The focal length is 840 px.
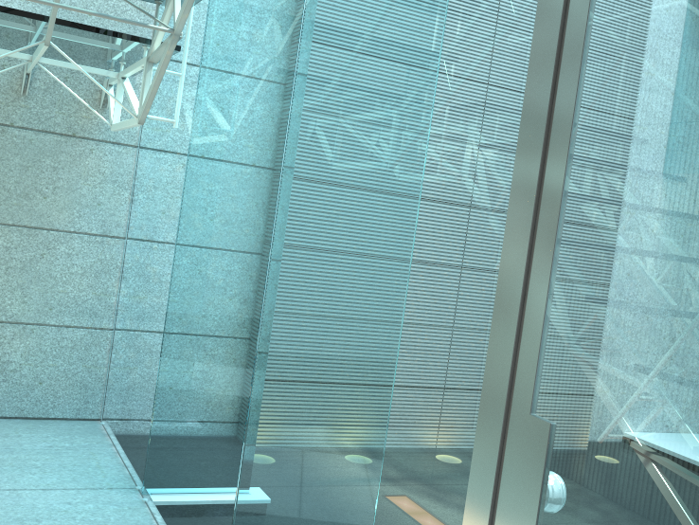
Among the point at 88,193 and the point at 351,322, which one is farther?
the point at 88,193

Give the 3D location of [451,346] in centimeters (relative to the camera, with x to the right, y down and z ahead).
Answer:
(15, 12, 124)

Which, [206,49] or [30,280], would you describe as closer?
[206,49]

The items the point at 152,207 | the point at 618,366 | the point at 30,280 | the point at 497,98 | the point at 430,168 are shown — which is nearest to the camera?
the point at 618,366

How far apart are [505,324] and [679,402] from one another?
0.98 ft

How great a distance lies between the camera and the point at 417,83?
4.66ft

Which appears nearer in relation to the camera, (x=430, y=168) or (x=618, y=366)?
(x=618, y=366)

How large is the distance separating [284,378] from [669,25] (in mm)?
1158

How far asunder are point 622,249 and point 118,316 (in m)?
2.99

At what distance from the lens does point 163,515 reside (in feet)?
8.52

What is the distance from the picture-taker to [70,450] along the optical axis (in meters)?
3.26

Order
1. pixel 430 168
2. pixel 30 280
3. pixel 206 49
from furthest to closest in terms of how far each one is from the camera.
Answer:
pixel 30 280 > pixel 206 49 > pixel 430 168

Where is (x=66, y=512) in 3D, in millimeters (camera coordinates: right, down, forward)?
(-878, 775, 2649)

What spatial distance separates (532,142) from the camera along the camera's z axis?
3.58 feet

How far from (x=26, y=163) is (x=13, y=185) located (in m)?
0.10

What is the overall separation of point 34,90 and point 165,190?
2.84 ft

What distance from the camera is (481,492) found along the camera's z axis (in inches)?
43.9

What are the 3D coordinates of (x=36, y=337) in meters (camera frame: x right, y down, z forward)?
(-1.32, 0.32, 3.59)

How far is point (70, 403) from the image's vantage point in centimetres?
367

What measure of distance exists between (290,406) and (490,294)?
0.74 m

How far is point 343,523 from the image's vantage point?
1.49 m

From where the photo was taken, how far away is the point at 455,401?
47.8 inches

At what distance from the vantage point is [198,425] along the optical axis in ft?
7.77
